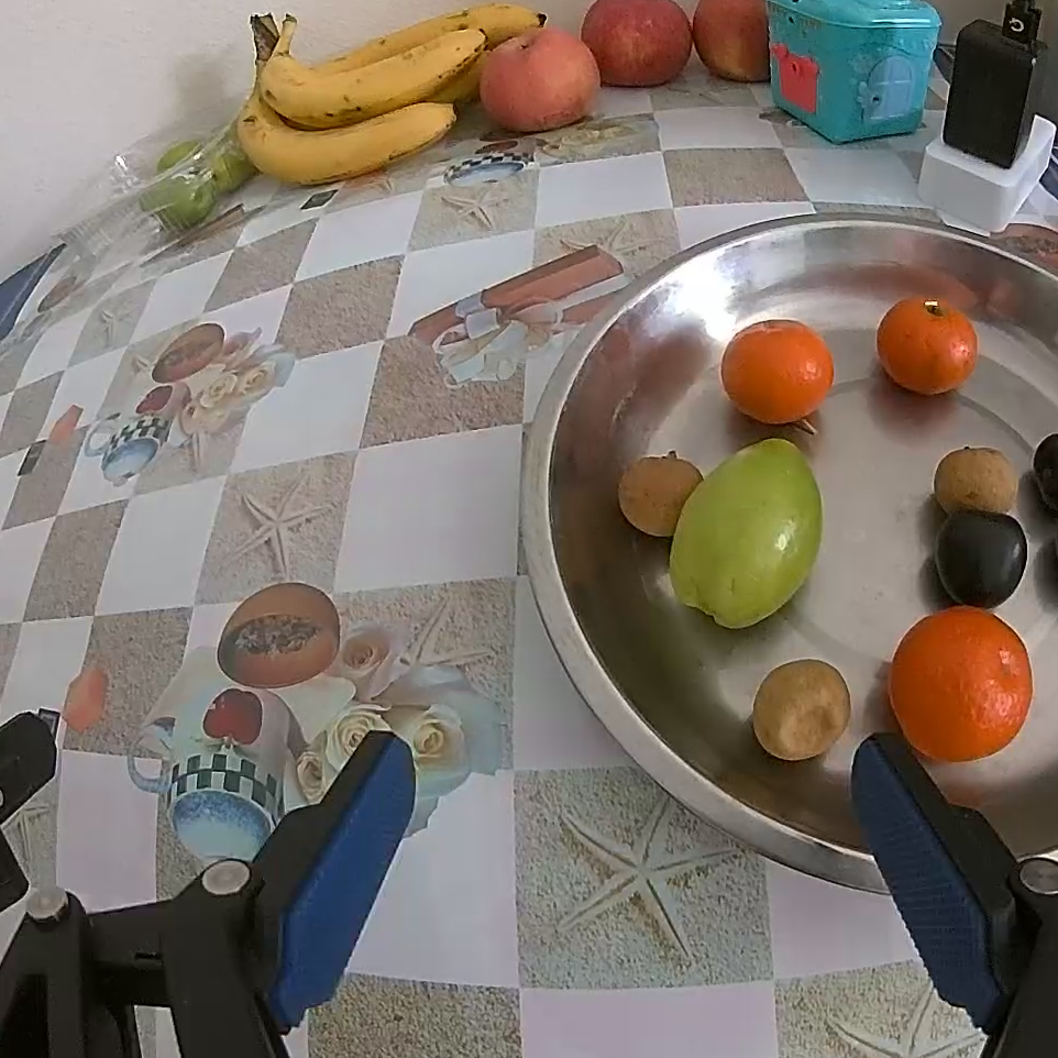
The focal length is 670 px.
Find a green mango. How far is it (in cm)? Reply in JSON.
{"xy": [744, 548], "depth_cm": 16.8}
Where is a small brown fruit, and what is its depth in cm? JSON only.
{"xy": [659, 484], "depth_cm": 19.4}
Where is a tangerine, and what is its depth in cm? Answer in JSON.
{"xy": [958, 678], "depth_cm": 14.7}
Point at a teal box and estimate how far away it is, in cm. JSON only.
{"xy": [853, 46], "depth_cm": 25.2}
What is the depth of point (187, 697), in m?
0.20
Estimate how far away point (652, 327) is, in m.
0.22
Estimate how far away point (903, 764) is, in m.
0.10
